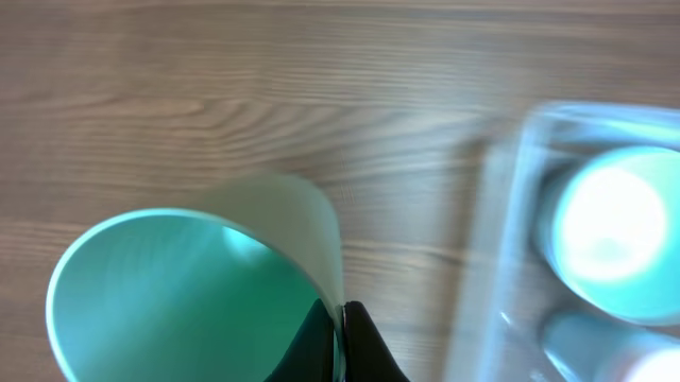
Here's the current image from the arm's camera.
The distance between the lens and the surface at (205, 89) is 12.4 inches.
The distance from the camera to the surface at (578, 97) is 11.8 inches.
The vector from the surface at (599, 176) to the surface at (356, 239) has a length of 8.2 inches.
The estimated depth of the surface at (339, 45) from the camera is 12.1 inches.
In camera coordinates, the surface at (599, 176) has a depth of 11.1 inches.
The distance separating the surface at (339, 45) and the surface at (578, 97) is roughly 8.5 inches.
